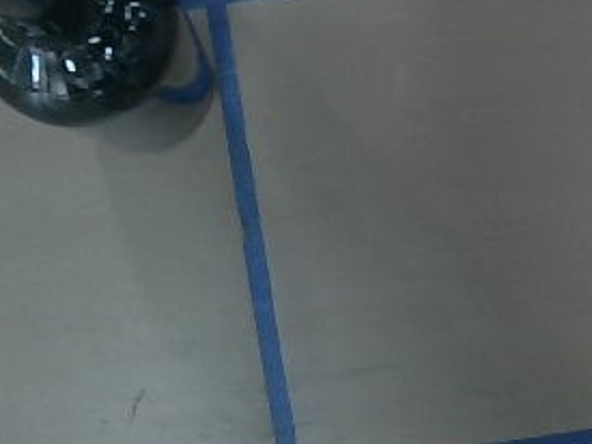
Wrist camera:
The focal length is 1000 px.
What's the distance from my viewpoint to the point at (x=69, y=281)? Use centimeters. Digits only.
Answer:
48.4
is the camera less than 70 centimeters away from the point at (x=207, y=410)
Answer:
yes
is the point at (x=265, y=85) closer than 20 centimeters to the camera
Answer:
no
For this image, is the point at (x=483, y=313) less than 30 centimeters away from the camera?
Answer:
no
How far into the scene is the point at (x=472, y=9), counting from the camera? Use centimeters. Digits only.
Answer:
48.4
